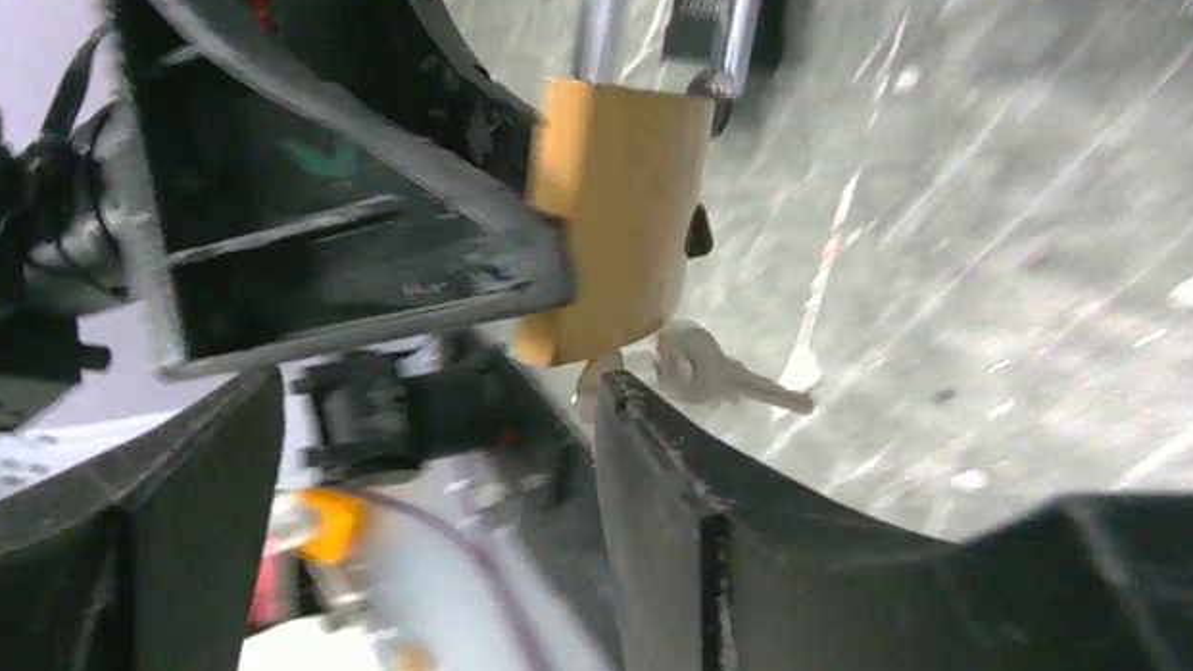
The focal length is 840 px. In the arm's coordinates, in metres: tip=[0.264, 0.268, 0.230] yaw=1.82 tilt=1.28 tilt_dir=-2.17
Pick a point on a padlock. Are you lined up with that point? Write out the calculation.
Padlock: pixel (619, 139)
Spot straight below the gripper: (1132, 322)
Offset right in the picture ≈ 0.011 m (as if seen from straight overhead; perspective puts the point's pixel left of the landing spot)
Offset up in the picture ≈ 0.044 m
Picture right, in the arm's axes = (cos(yaw), sin(yaw)) = (cos(1.82), sin(1.82)) = (-0.247, 0.969)
Picture up, in the arm's axes = (-sin(yaw), cos(yaw)) = (-0.969, -0.247)
Move = offset right · picture right + offset up · picture up = 0.011 · (-0.247, 0.969) + 0.044 · (-0.969, -0.247) = (-0.045, 0.000) m
New position = tip + move = (0.264, 0.268) + (-0.045, 0.000) = (0.219, 0.268) m
Length of the move = √((-0.045)² + 0.000²) = 0.045 m
Lined up (within 0.02 m)? 0.045 ≥ 0.02, so no
